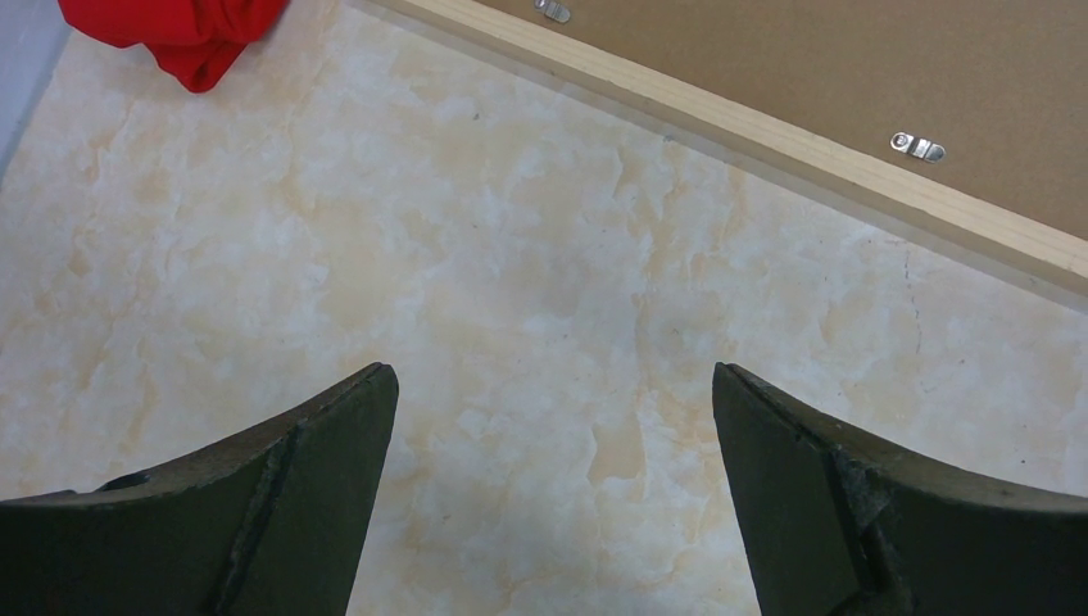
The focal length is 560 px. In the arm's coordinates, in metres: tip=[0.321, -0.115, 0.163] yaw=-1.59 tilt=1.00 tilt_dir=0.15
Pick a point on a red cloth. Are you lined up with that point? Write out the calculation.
Red cloth: at (194, 32)
Going straight down, the gripper lands at: (623, 376)
Offset right in the image ≈ -0.226 m
Offset up in the image ≈ 0.188 m
Image right, in the arm's axes = (cos(yaw), sin(yaw)) = (cos(-1.59), sin(-1.59)) = (-0.019, -1.000)
Image up, in the arm's axes = (-sin(yaw), cos(yaw)) = (1.000, -0.019)
Move = offset right × image right + offset up × image up = -0.226 × (-0.019, -1.000) + 0.188 × (1.000, -0.019) = (0.192, 0.222) m
Goal = tip + move = (0.321, -0.115) + (0.192, 0.222) = (0.513, 0.107) m
Distance to move = √(0.192² + 0.222²) = 0.294 m
Lined up (within 0.02 m)? 0.294 ≥ 0.02, so no
